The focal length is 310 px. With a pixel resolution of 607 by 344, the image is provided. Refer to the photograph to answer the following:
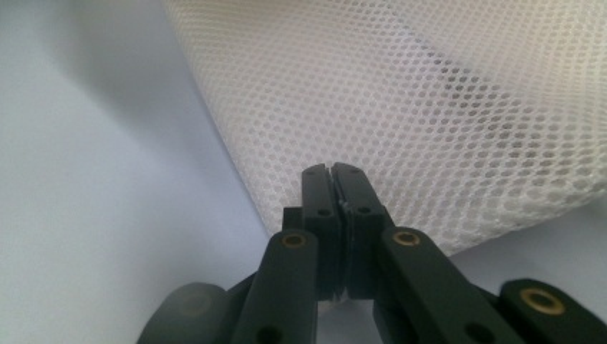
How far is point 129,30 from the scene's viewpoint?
0.692 ft

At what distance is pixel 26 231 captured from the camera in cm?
14.8

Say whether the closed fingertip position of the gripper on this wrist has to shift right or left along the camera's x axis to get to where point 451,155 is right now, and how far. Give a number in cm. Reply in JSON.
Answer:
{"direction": "right", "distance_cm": 5.2}

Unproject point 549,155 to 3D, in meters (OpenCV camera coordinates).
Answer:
(0.088, -0.006, 0.111)

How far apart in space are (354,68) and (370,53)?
1.4 cm

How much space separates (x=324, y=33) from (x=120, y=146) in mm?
132

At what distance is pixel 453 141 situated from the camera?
0.13m

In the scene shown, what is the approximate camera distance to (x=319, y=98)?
0.534ft

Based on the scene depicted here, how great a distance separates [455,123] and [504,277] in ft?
0.22

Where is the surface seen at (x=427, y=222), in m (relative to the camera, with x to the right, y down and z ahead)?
(0.042, 0.017, 0.106)

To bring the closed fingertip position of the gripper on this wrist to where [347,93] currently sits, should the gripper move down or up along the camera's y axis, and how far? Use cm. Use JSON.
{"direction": "up", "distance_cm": 4.8}

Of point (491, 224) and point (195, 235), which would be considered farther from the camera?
point (195, 235)

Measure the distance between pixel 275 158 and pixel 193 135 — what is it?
0.06 metres

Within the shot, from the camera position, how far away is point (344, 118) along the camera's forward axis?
154 mm

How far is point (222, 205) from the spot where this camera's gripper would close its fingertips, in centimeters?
5.7

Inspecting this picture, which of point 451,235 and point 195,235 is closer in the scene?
point 451,235

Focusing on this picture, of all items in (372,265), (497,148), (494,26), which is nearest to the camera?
(372,265)

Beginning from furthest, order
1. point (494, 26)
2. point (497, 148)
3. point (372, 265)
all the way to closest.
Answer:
point (494, 26), point (497, 148), point (372, 265)

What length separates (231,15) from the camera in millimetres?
192

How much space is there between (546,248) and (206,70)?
18.1 centimetres

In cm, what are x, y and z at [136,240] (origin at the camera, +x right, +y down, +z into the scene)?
(-7.5, 3.1, 13.9)

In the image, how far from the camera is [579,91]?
0.13 meters

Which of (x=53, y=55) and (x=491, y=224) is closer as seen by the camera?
(x=491, y=224)

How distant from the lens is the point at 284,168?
0.13m

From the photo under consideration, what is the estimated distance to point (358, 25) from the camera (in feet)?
0.61

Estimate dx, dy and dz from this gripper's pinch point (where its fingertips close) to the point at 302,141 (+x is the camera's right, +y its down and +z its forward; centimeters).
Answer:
(-0.9, -2.1, 3.1)

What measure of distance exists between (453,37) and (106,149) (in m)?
0.20
